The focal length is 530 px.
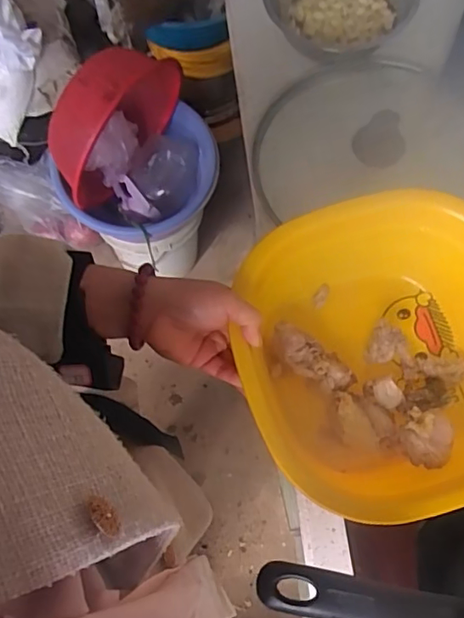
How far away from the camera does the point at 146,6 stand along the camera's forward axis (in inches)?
46.52

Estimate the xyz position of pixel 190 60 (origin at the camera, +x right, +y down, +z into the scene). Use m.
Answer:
(-0.102, -0.603, 1.400)

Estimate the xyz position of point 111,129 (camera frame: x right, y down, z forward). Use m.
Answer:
(-0.241, -0.352, 1.118)

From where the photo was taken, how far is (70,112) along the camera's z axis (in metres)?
1.011

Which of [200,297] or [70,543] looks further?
[200,297]

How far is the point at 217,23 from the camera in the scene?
4.093 ft

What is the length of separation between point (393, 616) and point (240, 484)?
1027mm

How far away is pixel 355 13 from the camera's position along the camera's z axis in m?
0.802

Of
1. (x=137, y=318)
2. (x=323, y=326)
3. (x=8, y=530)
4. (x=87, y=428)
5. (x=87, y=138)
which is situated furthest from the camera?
(x=87, y=138)

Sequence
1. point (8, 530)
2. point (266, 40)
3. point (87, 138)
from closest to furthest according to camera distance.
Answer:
point (8, 530) → point (266, 40) → point (87, 138)

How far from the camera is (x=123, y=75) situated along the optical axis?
3.180 feet

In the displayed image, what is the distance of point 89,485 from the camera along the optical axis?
0.790 feet

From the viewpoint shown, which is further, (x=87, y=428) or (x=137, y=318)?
(x=137, y=318)

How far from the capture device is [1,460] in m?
0.219

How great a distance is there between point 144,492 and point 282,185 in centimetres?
55.0

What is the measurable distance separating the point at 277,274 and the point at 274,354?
81 mm

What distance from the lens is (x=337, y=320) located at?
0.584 m

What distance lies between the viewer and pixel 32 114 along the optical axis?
4.475ft

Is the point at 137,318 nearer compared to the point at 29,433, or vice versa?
the point at 29,433

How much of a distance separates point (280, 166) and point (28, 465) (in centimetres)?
59.9

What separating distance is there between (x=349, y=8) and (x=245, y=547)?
1112mm

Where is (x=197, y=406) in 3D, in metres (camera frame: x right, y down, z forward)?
(-0.094, 0.271, 1.415)

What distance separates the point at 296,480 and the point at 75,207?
87.9 centimetres
